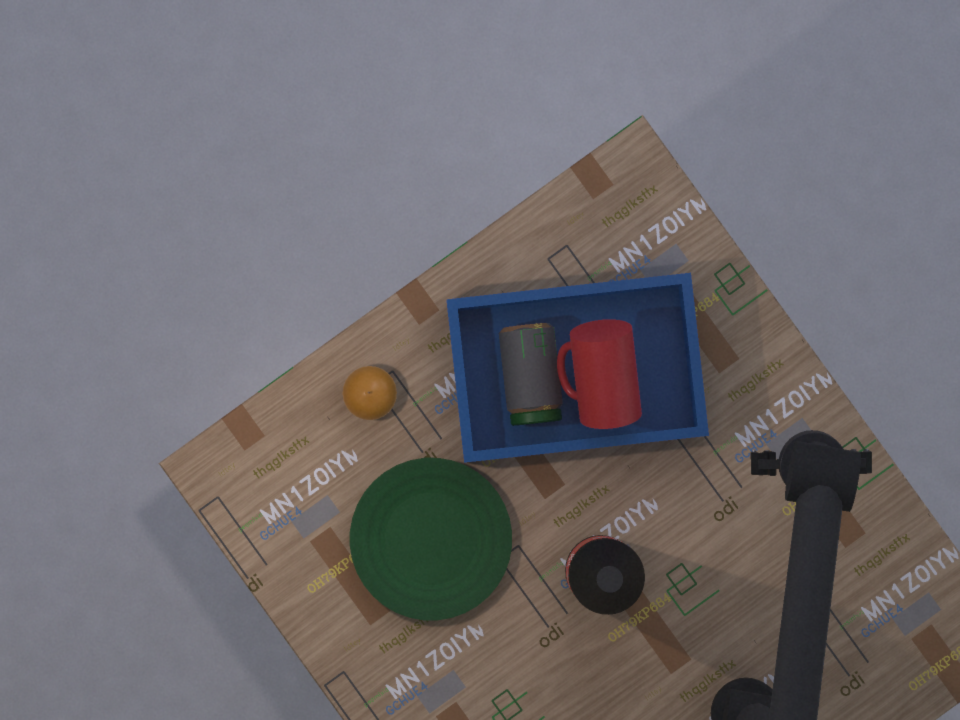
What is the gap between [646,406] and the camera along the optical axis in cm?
437.8

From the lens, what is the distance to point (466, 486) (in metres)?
4.37

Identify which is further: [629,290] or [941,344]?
[941,344]

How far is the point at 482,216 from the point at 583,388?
37.19 inches

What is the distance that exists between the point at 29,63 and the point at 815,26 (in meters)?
1.15

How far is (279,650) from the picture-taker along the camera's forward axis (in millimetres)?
5153

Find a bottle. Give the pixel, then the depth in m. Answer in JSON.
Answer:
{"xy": [604, 574], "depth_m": 4.065}

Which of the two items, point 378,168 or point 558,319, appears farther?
point 378,168

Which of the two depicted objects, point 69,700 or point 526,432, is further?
point 69,700

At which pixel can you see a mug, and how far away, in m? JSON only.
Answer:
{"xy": [603, 373], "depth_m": 4.245}

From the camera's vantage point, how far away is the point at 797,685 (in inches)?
148.50

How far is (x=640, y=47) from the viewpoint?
5177 millimetres

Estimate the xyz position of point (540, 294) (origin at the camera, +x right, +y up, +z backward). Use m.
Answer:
(0.074, 0.080, -4.310)

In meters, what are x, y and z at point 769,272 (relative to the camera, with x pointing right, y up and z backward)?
(0.423, 0.128, -5.168)

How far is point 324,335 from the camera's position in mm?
5165

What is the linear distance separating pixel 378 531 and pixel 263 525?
0.469 ft

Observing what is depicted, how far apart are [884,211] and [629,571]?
1231mm

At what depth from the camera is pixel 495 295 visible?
14.140ft

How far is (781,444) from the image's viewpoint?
172.46 inches
